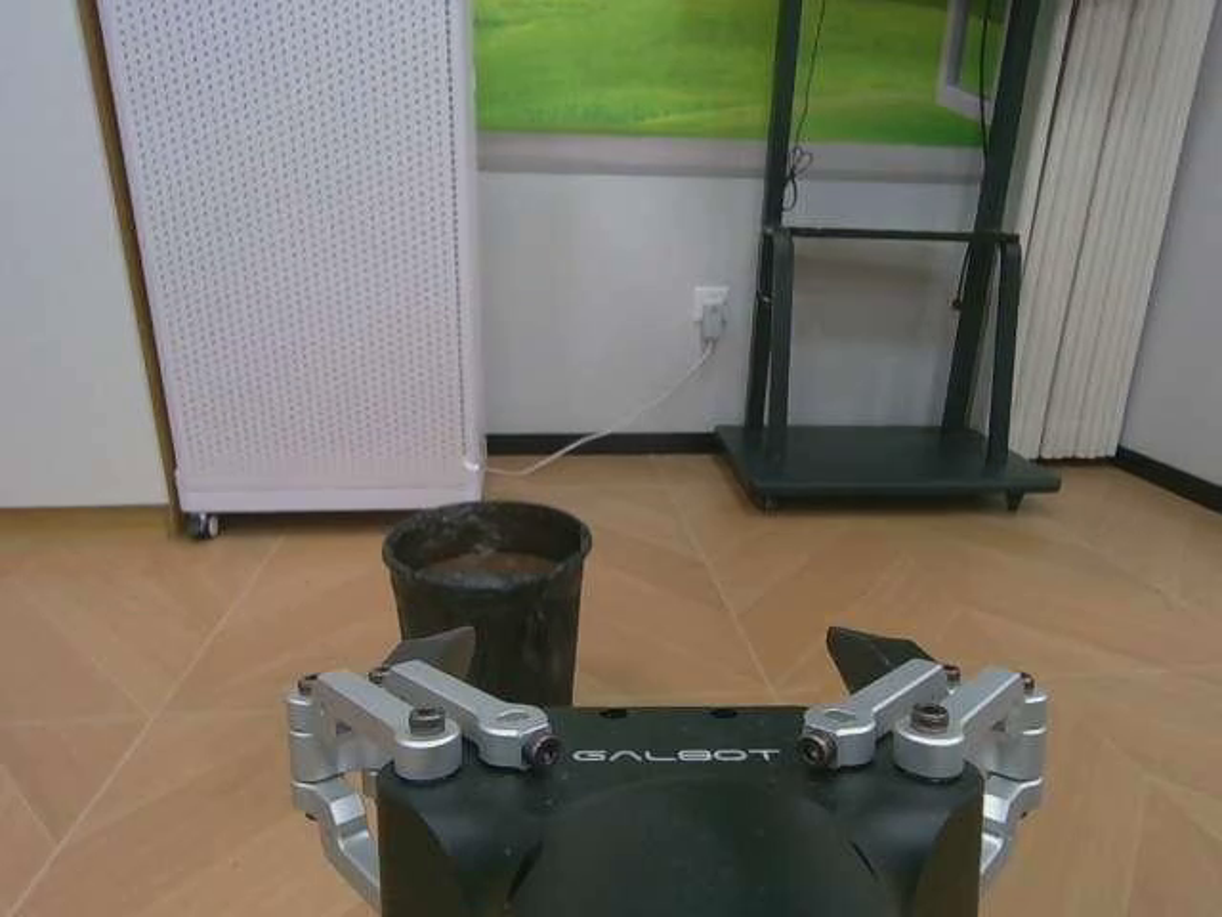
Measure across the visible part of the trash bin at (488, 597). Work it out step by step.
Actual size ≈ 19.9 cm
Endpoints: (393, 586), (578, 609)
Size in pixels = √((578 - 393)² + (609 - 586)²) = 186 px
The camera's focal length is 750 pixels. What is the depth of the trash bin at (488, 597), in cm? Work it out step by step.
Depth = focal length · actual size / size in pixels = 750 · 19.9 / 186 = 80.2 cm
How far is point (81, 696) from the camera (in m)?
0.980
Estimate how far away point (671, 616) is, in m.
1.226
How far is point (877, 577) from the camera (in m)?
1.368
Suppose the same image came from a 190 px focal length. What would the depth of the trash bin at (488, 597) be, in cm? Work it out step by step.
Depth = focal length · actual size / size in pixels = 190 · 19.9 / 186 = 20.3 cm
